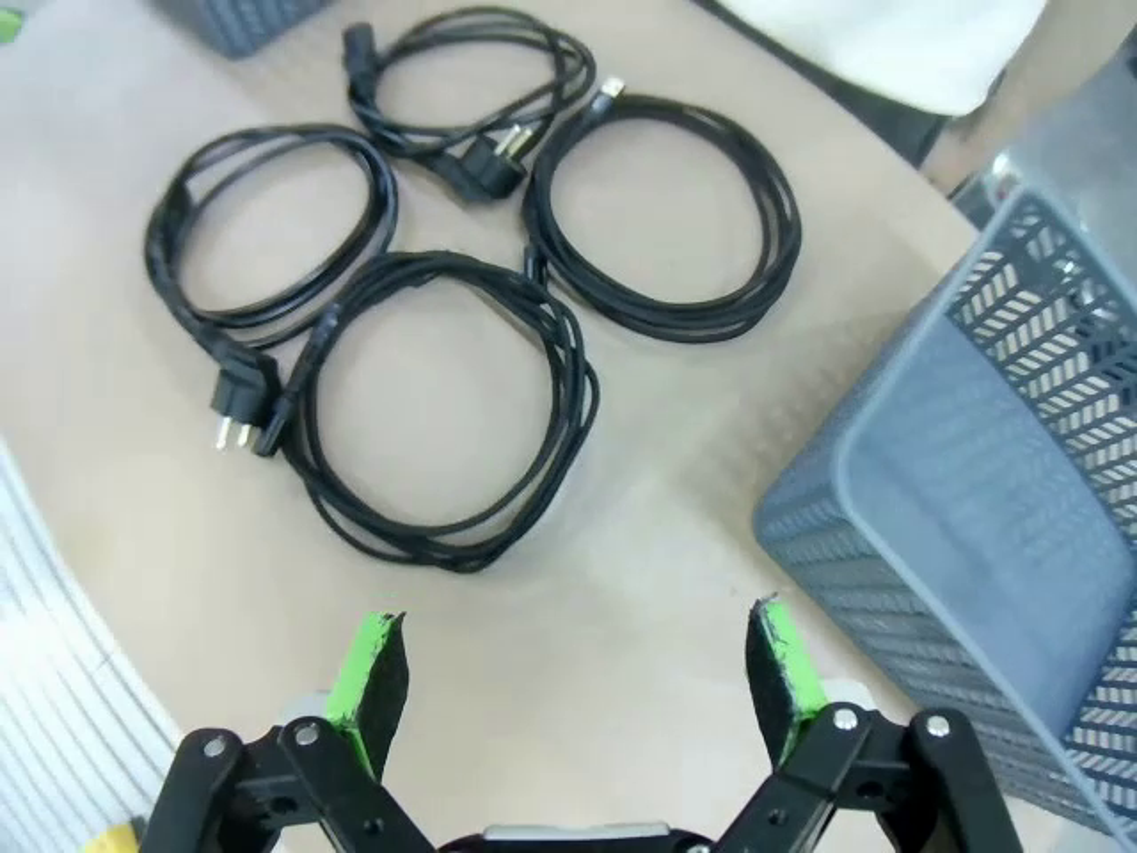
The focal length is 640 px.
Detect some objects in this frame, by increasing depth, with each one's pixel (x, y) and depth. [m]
- coiled black cable: [247, 386], 0.299 m
- coiled black cable: [473, 544], 0.306 m
- gray plastic basket: [965, 514], 0.335 m
- coiled black cable: [480, 162], 0.337 m
- coiled black cable: [731, 317], 0.342 m
- white cloth: [944, 57], 0.353 m

